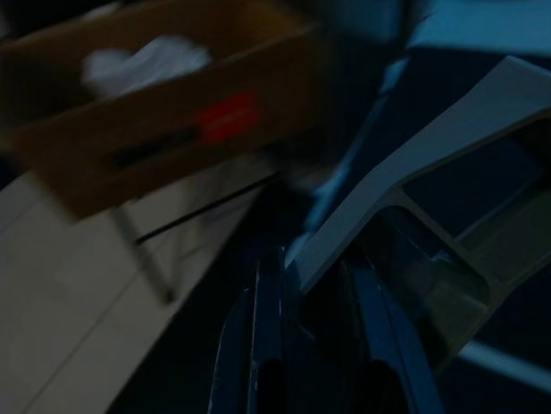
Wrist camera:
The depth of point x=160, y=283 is 89 cm.
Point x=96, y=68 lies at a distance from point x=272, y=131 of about 33 cm.
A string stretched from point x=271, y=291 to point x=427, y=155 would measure 5 cm.
